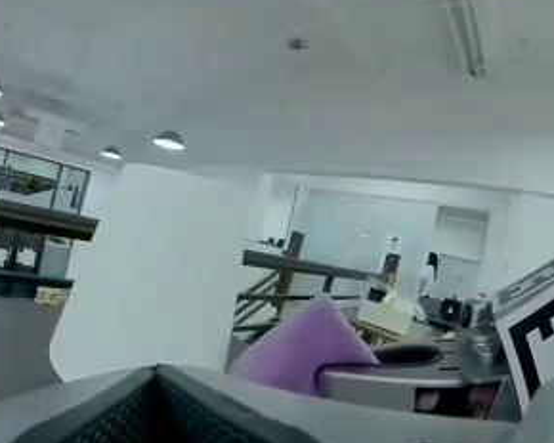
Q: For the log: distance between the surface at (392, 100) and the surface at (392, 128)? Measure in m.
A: 0.36 m
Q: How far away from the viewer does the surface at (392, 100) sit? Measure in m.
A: 3.77 m
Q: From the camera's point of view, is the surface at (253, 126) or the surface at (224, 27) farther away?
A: the surface at (253, 126)
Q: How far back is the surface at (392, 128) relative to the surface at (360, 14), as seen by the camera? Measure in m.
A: 1.04 m
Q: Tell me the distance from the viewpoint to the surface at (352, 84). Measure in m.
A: 3.93 m
